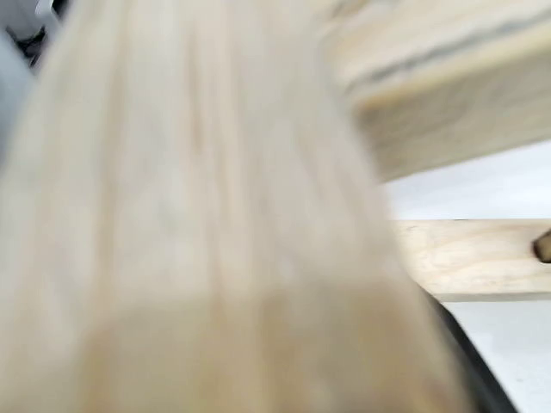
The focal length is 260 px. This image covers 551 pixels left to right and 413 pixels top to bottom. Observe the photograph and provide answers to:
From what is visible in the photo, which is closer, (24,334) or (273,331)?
(273,331)

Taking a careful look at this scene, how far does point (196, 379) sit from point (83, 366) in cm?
4.1

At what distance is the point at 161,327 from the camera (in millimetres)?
67

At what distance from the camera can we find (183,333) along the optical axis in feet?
0.21

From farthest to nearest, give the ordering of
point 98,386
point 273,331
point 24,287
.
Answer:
point 24,287 > point 98,386 > point 273,331

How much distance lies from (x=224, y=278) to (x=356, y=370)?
39mm

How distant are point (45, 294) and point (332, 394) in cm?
10.5

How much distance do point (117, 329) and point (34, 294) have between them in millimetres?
41

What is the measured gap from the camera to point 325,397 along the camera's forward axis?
0.06 meters

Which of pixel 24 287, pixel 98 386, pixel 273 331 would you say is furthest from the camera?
pixel 24 287

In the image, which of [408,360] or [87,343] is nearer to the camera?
[408,360]

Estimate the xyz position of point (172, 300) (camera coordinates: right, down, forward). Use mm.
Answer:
(-28, 22, 74)

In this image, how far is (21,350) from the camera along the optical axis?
3.40 inches

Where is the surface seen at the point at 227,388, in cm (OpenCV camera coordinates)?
(-1.1, 4.0, 6.3)

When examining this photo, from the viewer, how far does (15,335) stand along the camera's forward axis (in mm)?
90

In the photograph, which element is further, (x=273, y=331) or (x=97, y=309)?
(x=97, y=309)

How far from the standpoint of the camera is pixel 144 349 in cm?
6.6

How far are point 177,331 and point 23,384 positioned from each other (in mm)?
57

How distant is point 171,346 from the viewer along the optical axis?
0.233ft

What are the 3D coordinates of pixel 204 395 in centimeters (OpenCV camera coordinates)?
(-1.8, 4.4, 6.7)

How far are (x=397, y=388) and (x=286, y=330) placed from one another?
40 mm

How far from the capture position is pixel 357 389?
0.07 meters

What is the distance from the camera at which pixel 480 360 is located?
6.1cm
